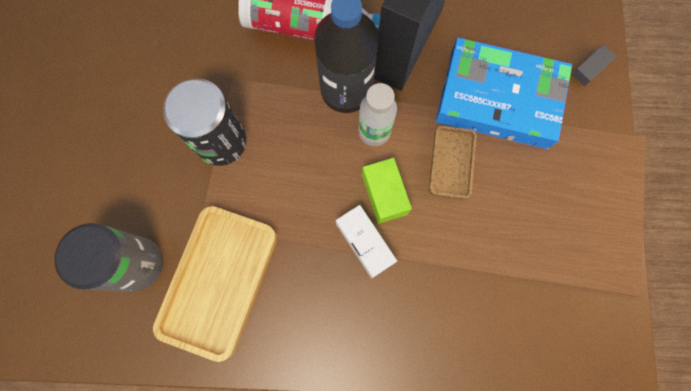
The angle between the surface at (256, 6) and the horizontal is 37°.
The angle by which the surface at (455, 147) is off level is 0°.
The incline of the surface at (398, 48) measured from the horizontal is 90°.
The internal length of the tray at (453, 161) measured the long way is 8 centimetres.
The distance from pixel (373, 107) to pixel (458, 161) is 16 centimetres.
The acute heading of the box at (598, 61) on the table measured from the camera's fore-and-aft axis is 48°.
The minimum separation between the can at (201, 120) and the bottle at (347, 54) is 11 centimetres.
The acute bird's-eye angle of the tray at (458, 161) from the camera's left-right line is 82°.
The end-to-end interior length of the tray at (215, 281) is 15 centimetres.
